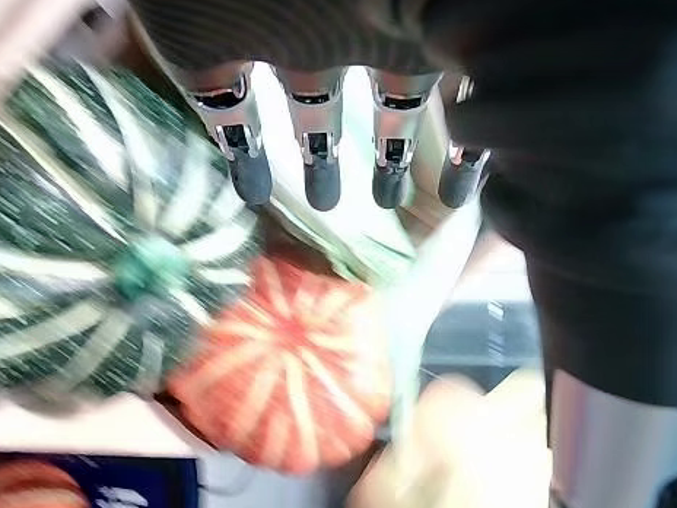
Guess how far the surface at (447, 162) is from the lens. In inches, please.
6.1

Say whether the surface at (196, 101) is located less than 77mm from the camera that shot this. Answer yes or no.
no

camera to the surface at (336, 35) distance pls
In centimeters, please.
7.8

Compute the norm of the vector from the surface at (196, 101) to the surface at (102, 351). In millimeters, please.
220

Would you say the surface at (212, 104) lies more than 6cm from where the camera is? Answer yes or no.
yes

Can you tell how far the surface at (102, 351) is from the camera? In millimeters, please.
283

